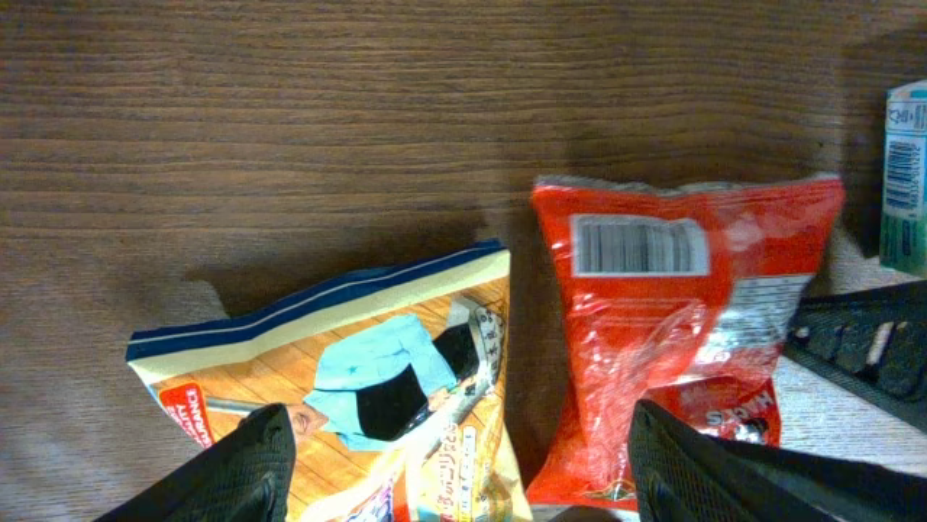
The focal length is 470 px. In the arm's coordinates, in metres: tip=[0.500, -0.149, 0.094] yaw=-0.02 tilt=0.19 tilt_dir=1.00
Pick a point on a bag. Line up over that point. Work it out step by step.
Bag: at (374, 350)
Going straight down, the gripper lands at: (441, 298)
Gap right in the picture ≈ -0.023 m
Gap up in the picture ≈ -0.015 m
Picture right, in the arm's axes = (cos(yaw), sin(yaw)) = (cos(-0.02), sin(-0.02)) = (1.000, -0.020)
Picture up, in the arm's axes = (-sin(yaw), cos(yaw)) = (0.020, 1.000)
Move = gap right × picture right + gap up × picture up = -0.023 × (1.000, -0.020) + (-0.015) × (0.020, 1.000) = (-0.023, -0.015) m
Goal = tip + move = (0.500, -0.149) + (-0.023, -0.015) = (0.477, -0.164) m
Distance to move = √((-0.023)² + (-0.015)²) = 0.027 m
Lined up before moving (within 0.02 m)? 0.027 ≥ 0.02, so no
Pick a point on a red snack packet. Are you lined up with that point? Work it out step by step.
Red snack packet: at (687, 261)
Going straight down, the gripper lands at: (441, 298)
Gap right in the picture ≈ 0.082 m
Gap up in the picture ≈ 0.016 m
Picture right, in the arm's axes = (cos(yaw), sin(yaw)) = (cos(-0.02), sin(-0.02)) = (1.000, -0.020)
Picture up, in the arm's axes = (-sin(yaw), cos(yaw)) = (0.020, 1.000)
Move = gap right × picture right + gap up × picture up = 0.082 × (1.000, -0.020) + 0.016 × (0.020, 1.000) = (0.082, 0.014) m
Goal = tip + move = (0.500, -0.149) + (0.082, 0.014) = (0.582, -0.135) m
Distance to move = √(0.082² + 0.014²) = 0.083 m
Lined up (within 0.02 m)? 0.083 ≥ 0.02, so no
